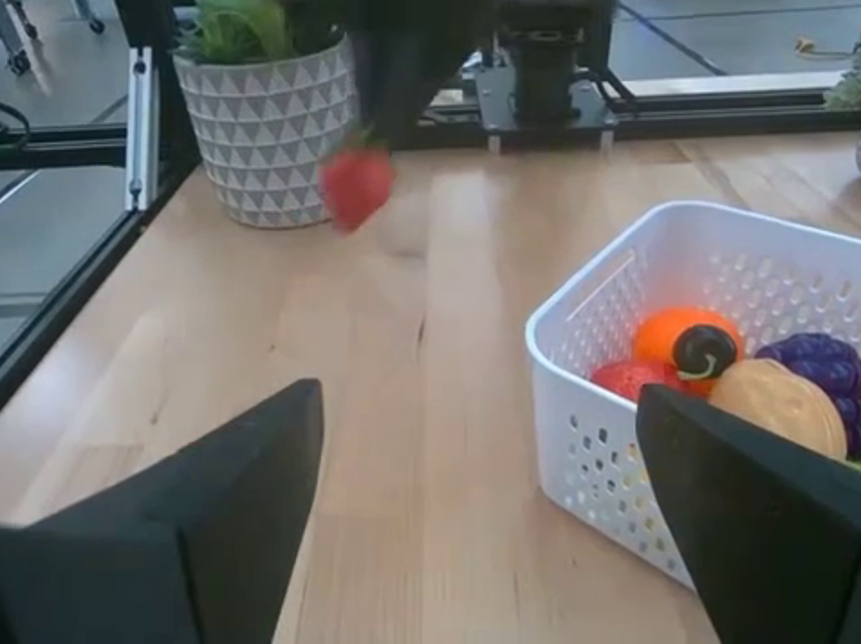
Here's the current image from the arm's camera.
1. how much further forward from the gripper tips to the strawberry seen at [358, 172]
Round it. Tell me briefly.
About 7 inches, forward only.
2. Starting from the current fingertip position, how should the arm move in the gripper frame to reach the white patterned plant pot seen at [271, 110]? Round it. Reply in plain English.
To get to the white patterned plant pot seen at [271, 110]: 5 inches to the left, 2 inches up and 13 inches forward.
3. For the strawberry seen at [358, 172], what's the left/right correction for the gripper? Round it. Tell me briefly.
It's 2 inches to the left.
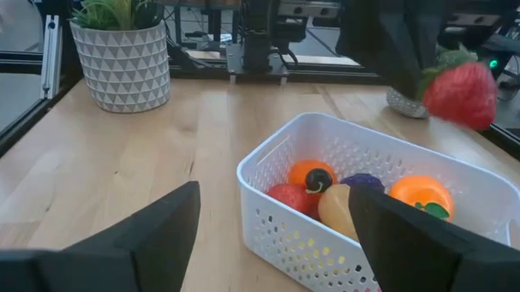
4. how much further forward from the gripper tips to the white patterned plant pot seen at [123, 56]
Round it. Tell me briefly.
About 13 inches, forward only.
5. For the strawberry seen at [289, 193], what's the left/right correction for the gripper? Round it. Tell me briefly.
It's 1 inch to the right.
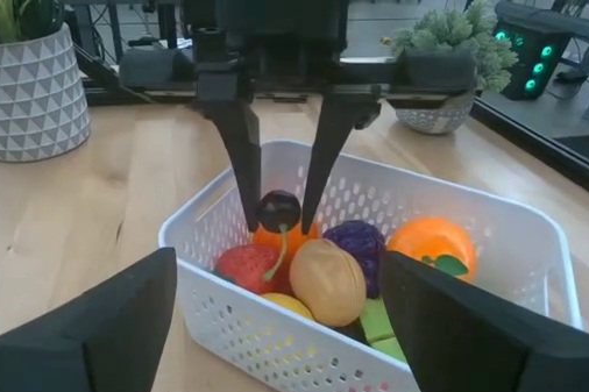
6. how much further forward from the gripper tips to the white patterned plant pot seen at [12, 82]
Round it. Tell me briefly.
About 12 inches, forward only.
7. For the orange seen at [431, 239], what's the left/right correction for the gripper? Round it. Tell me briefly.
It's 4 inches to the right.
